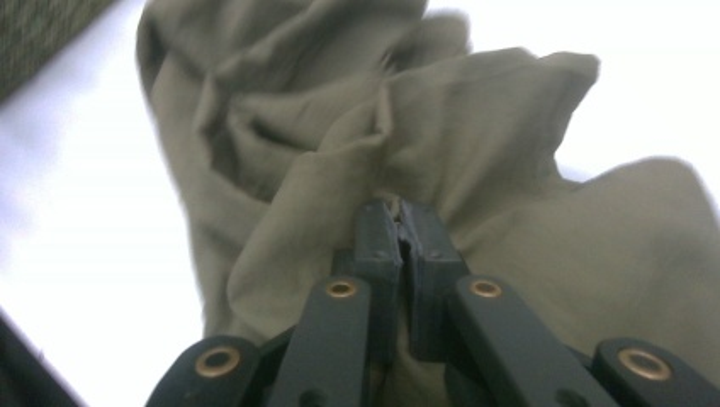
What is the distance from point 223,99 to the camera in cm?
16.9

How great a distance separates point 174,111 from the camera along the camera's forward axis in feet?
0.58

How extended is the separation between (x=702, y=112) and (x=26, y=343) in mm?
371

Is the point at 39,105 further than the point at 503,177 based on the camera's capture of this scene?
Yes

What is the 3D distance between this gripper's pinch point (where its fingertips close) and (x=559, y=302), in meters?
0.06

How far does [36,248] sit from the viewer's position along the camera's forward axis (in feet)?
0.70

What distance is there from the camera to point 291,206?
108 mm

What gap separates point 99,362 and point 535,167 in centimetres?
22.4

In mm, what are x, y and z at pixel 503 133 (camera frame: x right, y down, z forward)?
(52, -26, 134)

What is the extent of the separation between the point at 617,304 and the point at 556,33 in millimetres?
178

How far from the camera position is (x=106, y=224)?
21.5 centimetres

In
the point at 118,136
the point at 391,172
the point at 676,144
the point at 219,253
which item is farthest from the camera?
the point at 118,136

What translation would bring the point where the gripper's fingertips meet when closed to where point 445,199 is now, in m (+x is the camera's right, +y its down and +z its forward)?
(0.022, -0.008, 0.021)

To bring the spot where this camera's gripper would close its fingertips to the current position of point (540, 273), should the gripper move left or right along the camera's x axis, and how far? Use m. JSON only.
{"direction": "right", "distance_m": 0.053}

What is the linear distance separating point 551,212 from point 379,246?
0.09 metres

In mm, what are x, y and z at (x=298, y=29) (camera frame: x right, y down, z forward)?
(-28, -78, 165)

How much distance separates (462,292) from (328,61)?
0.447 feet

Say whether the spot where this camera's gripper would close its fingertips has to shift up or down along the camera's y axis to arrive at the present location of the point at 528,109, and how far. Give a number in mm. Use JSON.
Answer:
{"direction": "up", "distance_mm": 41}

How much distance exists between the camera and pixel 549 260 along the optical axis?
0.13m

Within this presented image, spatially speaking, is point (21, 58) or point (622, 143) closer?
point (622, 143)

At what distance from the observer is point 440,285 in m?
0.08

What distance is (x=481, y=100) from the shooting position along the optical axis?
0.14m

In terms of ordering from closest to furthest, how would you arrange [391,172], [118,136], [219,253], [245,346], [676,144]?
[245,346] → [391,172] → [219,253] → [676,144] → [118,136]

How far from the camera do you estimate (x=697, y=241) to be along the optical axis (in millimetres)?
124

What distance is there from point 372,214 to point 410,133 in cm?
4.5

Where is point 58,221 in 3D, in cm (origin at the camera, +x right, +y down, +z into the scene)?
(-18.2, 1.1, 22.1)

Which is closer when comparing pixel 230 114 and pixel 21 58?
pixel 230 114
